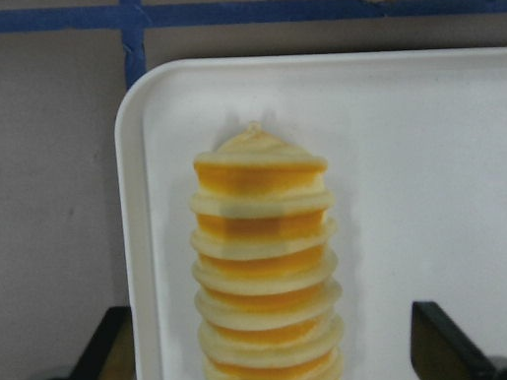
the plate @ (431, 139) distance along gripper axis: 6.6 centimeters
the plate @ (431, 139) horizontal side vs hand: right
